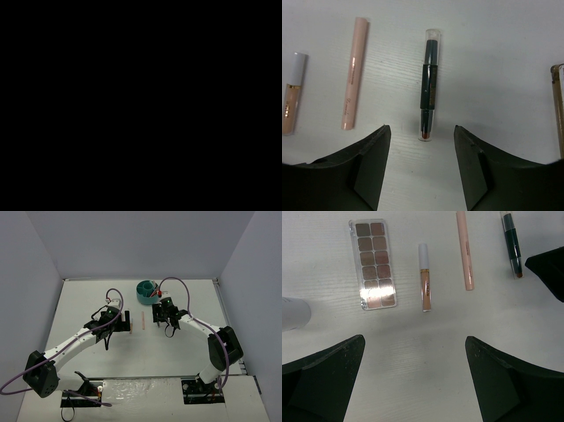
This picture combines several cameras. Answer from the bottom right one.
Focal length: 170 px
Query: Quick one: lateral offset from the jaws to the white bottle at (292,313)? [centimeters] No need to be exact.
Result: Left 14 cm.
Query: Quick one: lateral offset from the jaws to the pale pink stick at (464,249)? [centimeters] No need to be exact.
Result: Right 8 cm.
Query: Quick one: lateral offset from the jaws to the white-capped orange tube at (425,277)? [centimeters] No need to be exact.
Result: Right 1 cm.
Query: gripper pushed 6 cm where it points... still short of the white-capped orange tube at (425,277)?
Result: Yep.
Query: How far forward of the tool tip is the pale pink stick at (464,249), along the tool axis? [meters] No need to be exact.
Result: 0.19 m.
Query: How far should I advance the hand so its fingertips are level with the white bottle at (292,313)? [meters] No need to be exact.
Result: 0.05 m.
